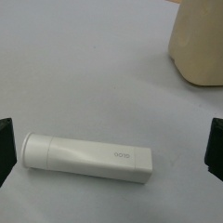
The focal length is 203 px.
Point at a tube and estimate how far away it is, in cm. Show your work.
Pixel: (88, 157)
Opposite edges: (24, 148), (151, 166)
Size in the image = sqrt((151 - 24)^2 + (166 - 148)^2) = 128 px
Physical size: about 8.6 cm
Depth = focal length * physical size / size in the image = 203 * 8.6 / 128 = 13.6 cm
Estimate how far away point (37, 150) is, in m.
0.136
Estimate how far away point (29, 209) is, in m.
0.132
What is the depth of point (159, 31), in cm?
29.6
